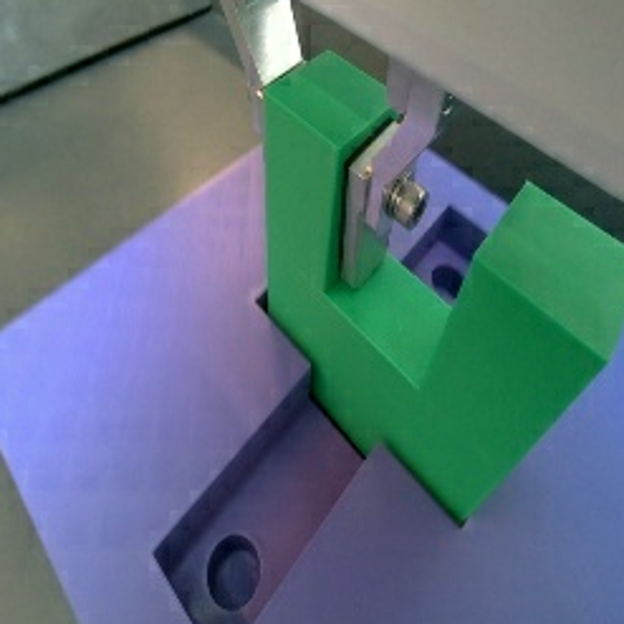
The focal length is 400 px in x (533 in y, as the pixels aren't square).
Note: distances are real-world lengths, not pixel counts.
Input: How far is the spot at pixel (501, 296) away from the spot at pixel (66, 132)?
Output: About 13.3 in.
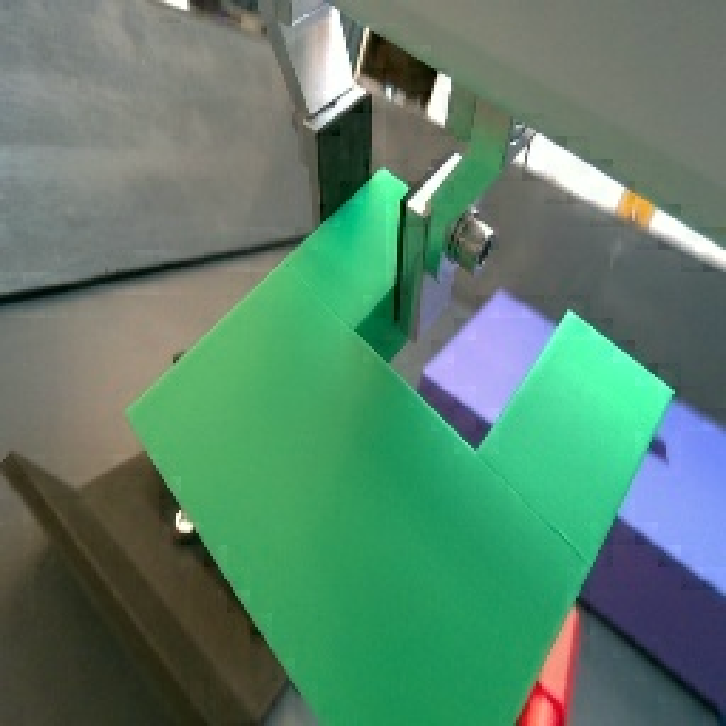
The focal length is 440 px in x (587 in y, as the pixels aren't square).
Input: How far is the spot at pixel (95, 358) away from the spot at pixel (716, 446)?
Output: About 19.4 in.
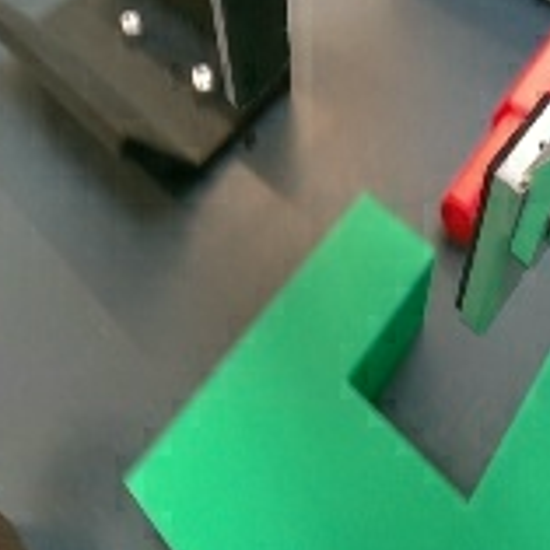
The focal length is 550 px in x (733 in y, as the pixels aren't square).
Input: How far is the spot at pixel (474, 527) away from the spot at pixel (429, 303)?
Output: About 3.0 in.
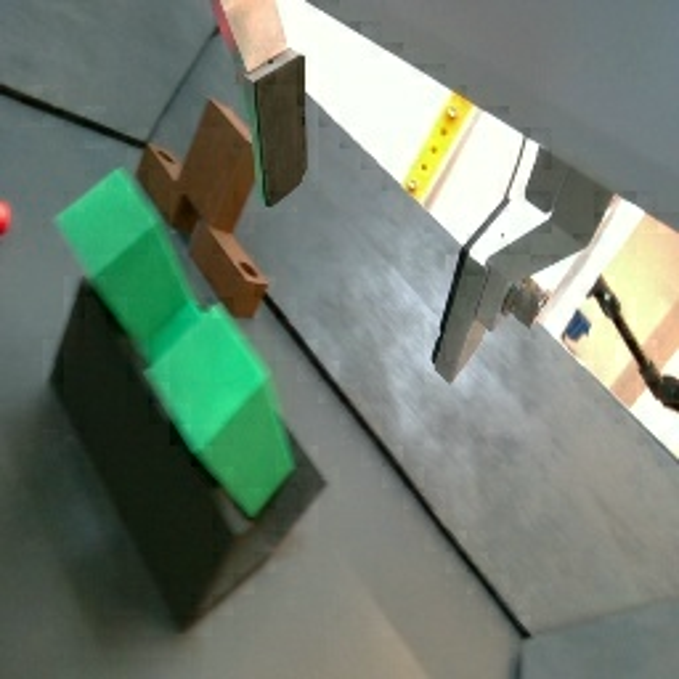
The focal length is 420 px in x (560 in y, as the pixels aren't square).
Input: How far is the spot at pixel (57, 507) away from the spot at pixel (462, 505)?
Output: About 11.8 in.
